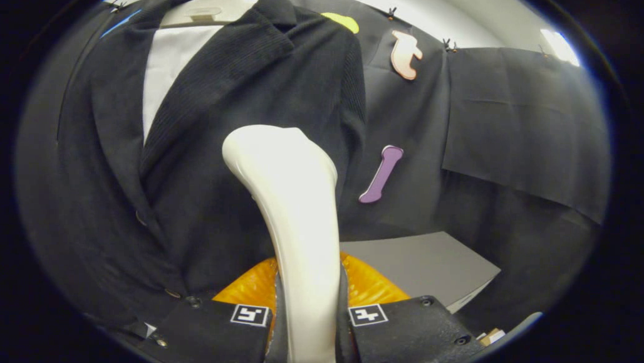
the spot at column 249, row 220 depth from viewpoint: 7.1 inches.
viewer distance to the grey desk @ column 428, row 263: 17.4 inches.
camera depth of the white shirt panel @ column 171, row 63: 4.9 inches.
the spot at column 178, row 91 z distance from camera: 4.7 inches.
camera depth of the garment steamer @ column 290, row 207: 4.5 inches.
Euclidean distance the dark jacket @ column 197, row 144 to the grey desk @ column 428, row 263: 22.0 inches.
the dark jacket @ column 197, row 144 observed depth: 5.7 inches.
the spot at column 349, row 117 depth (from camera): 8.0 inches.
